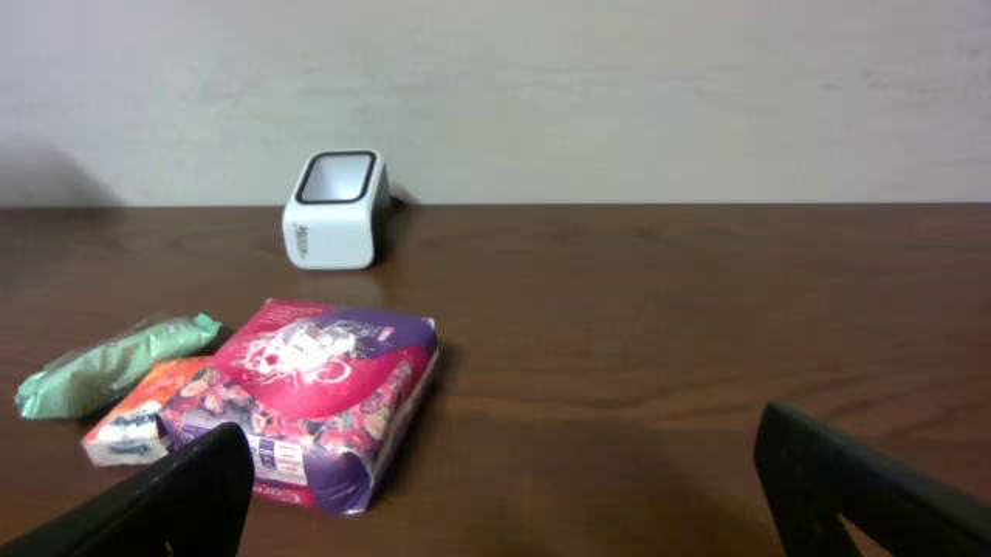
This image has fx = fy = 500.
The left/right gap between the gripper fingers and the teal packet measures 10.3 inches to the left.
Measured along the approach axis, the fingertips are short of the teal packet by 7.8 inches.
